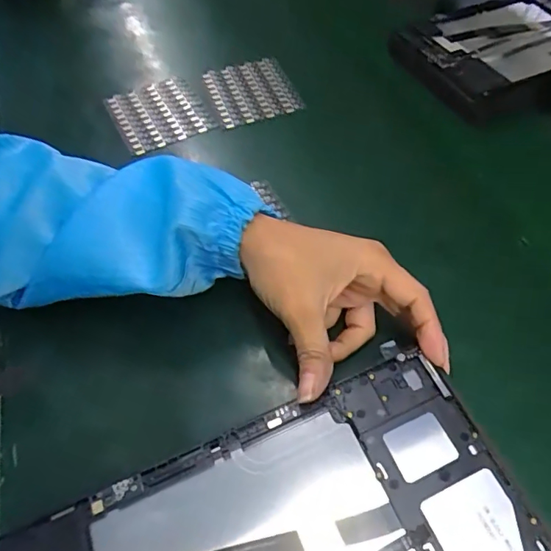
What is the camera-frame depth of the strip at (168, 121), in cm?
48.0
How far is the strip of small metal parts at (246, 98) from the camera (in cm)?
50.1
